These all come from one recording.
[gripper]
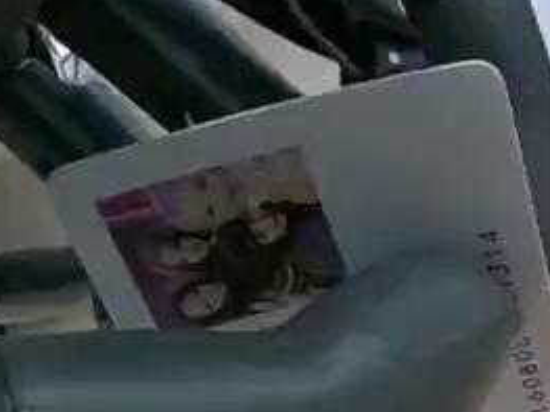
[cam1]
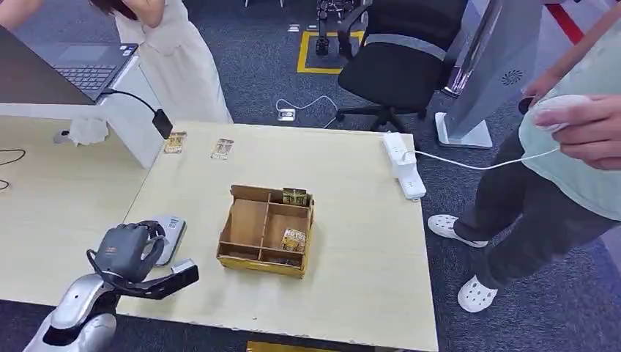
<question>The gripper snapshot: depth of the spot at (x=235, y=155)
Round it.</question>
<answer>12 cm or so.</answer>
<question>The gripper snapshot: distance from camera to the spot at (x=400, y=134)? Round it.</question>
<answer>The camera is 12 cm from the spot at (x=400, y=134).</answer>
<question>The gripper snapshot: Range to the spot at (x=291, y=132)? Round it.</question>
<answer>The depth is 12 cm.</answer>
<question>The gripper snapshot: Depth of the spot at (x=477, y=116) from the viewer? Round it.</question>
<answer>Roughly 12 cm from the viewpoint.</answer>
